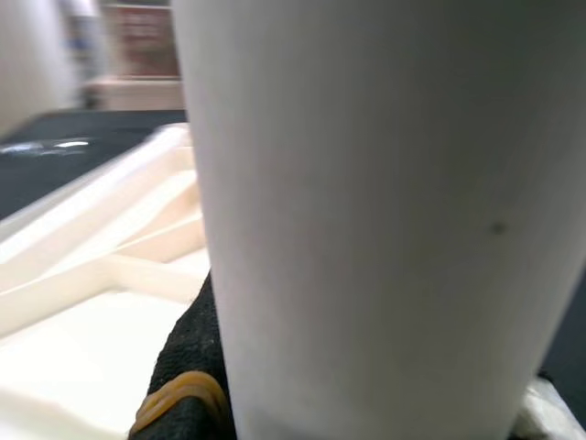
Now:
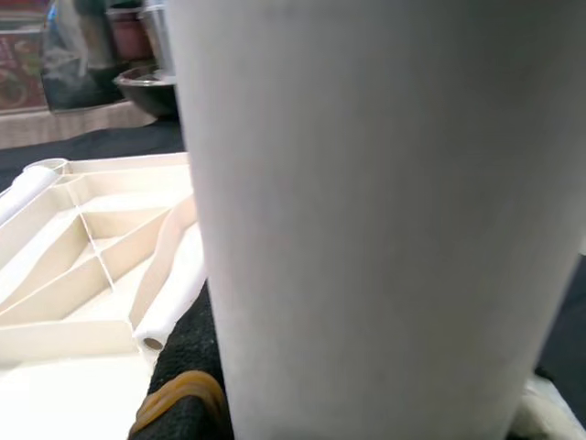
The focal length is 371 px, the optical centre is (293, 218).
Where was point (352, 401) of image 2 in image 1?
out of view
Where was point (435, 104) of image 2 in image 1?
out of view
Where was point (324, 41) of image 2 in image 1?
out of view
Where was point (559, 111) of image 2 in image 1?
out of view
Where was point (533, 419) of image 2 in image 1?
moved
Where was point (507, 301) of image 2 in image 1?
out of view
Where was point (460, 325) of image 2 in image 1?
out of view
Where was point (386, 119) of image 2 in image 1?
out of view
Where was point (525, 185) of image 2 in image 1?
out of view
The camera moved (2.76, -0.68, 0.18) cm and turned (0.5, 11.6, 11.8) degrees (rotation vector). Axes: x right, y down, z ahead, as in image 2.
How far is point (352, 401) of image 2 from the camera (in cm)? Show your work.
Match in image 1: out of view, so can't triangulate
Depth by eye: about 6.2 cm
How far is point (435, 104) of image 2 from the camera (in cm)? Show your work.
Match in image 1: out of view, so can't triangulate
Depth by eye: about 4.3 cm
